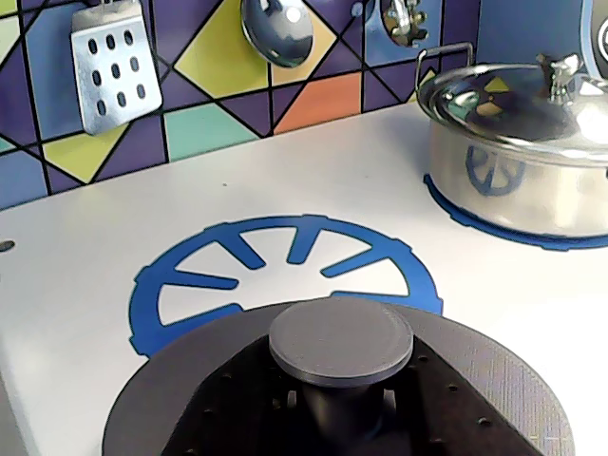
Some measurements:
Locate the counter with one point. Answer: (x=313, y=185)
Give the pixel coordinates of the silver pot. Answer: (x=532, y=170)
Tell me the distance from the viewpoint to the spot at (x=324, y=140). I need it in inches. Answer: 12.9
